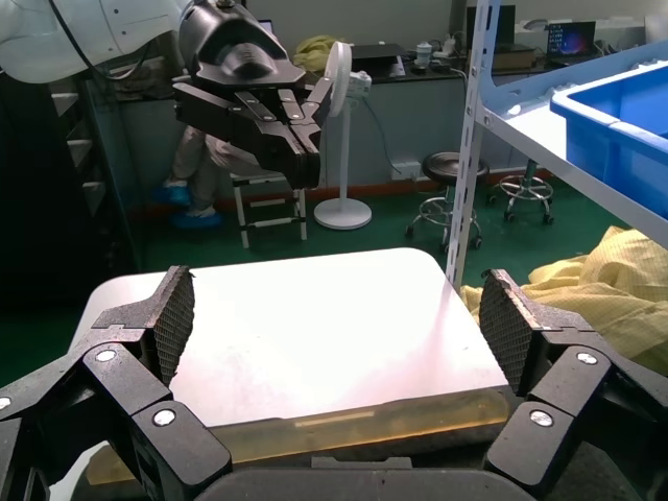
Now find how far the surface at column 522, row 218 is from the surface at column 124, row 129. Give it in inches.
approx. 94.2 in
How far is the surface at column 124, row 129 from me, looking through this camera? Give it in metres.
approx. 2.461 m
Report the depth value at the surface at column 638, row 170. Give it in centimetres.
approx. 37.1 cm
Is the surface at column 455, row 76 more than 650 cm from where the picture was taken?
no
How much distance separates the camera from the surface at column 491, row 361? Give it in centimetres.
approx. 62.1 cm
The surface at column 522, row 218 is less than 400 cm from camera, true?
yes
